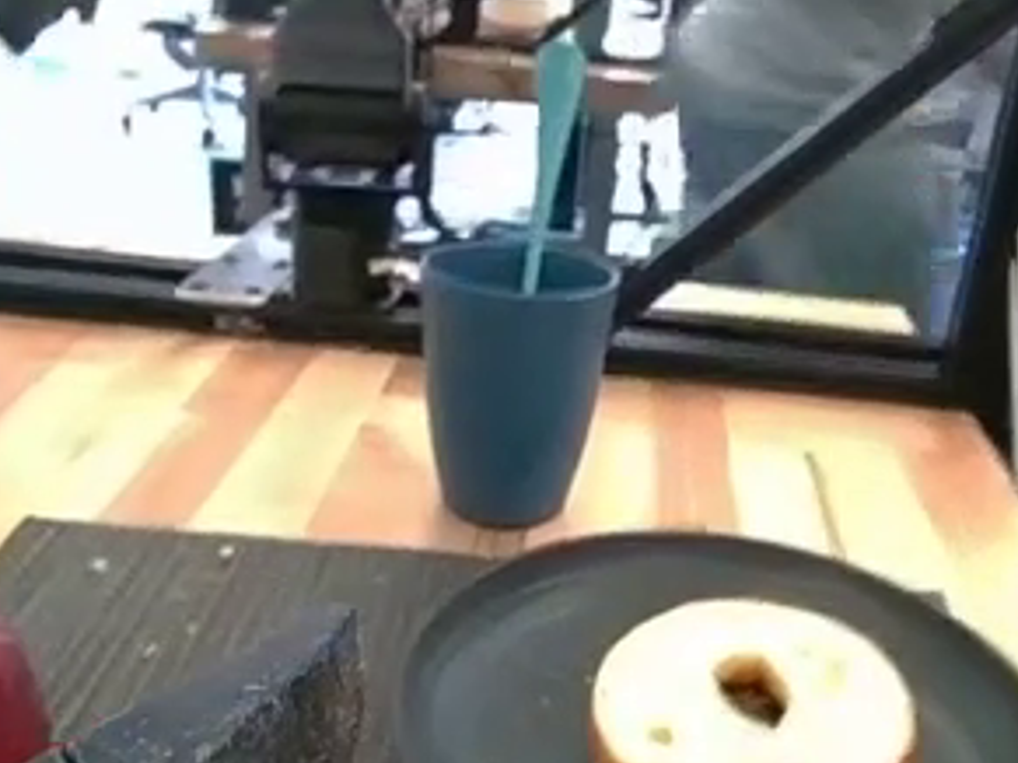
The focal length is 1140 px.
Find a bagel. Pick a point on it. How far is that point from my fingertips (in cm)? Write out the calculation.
Where the fingertips would meet: at (710, 657), depth ≈ 11.0 cm
Bagel: at (722, 712), depth ≈ 32.4 cm
Ahead = object depth − fingertip depth = 32.4 − 11.0 = 21.4 cm
Right of the fingertips ≈ 2.3 cm
Down from the fingertips ≈ 5.3 cm
Total distance = √(ahead² + right² + down²) = √(21.4² + 2.3² + 5.3²) = 22.2 cm
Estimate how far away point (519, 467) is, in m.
0.45
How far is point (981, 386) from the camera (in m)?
0.63
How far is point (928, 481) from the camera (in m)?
0.56
